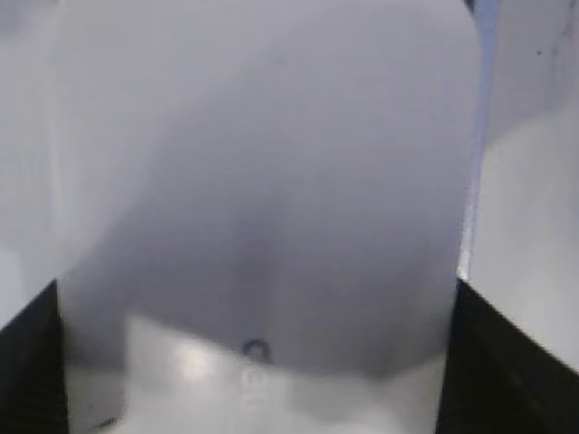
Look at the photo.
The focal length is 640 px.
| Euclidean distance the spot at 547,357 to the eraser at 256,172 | 47 mm |
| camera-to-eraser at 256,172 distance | 92 mm |
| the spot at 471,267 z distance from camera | 156 mm |
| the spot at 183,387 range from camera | 103 mm |
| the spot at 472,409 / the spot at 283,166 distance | 43 mm |
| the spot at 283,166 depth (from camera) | 92 mm |
